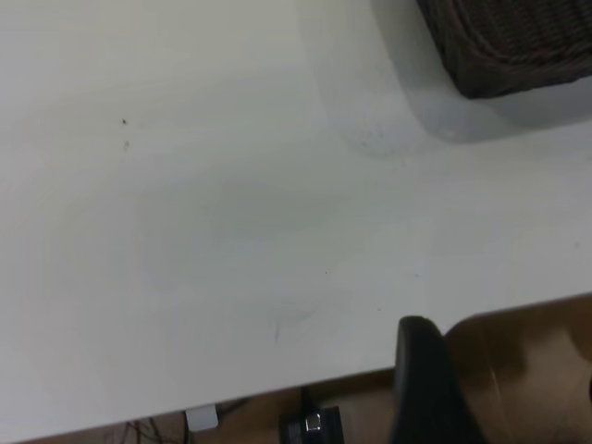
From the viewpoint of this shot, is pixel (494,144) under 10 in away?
nope

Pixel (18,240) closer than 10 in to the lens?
nope

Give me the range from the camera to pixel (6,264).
17.0 in

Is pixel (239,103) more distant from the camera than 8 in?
yep

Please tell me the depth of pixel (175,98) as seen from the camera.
18.7 in

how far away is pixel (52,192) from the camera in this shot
17.7 in

